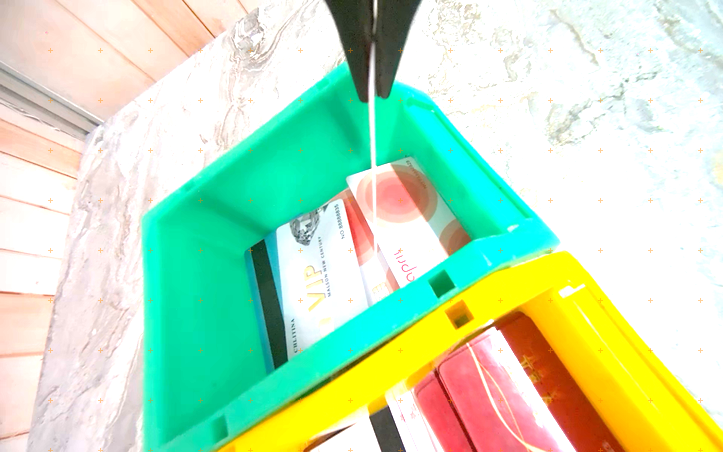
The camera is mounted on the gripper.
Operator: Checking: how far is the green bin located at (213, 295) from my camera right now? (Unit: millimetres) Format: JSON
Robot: {"result_mm": 144}
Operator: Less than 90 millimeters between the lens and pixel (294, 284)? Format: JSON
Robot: {"result": false}
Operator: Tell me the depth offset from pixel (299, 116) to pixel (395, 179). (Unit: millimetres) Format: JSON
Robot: {"result_mm": 37}
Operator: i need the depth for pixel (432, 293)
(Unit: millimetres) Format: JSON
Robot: {"result_mm": 81}
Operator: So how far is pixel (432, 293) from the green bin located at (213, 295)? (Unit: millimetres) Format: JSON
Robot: {"result_mm": 128}
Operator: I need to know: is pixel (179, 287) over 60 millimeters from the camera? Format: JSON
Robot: {"result": true}
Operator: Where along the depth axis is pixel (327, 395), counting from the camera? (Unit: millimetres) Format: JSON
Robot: {"result_mm": 83}
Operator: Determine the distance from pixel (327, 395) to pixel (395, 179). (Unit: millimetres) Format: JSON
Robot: {"result_mm": 124}
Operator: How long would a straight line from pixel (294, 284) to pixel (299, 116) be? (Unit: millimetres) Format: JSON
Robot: {"result_mm": 94}
